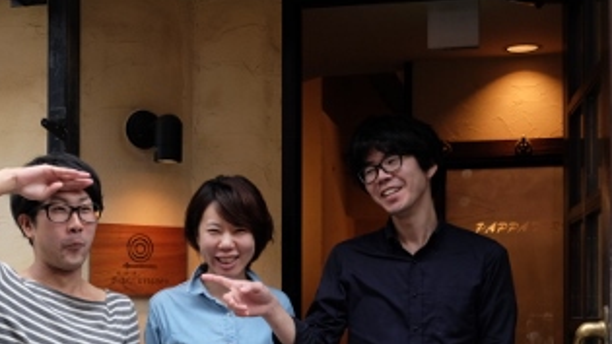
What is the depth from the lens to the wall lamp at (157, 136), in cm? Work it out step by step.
Edge pixels: (125, 134), (182, 134)
True size parallel to the image plane ≈ 15.9 cm
Size in the image = 182 - 125 = 57 px
Focal length ≈ 1100 px
Depth = focal length * true size / size in the image = 1100 * 15.9 / 57 = 306.8 cm
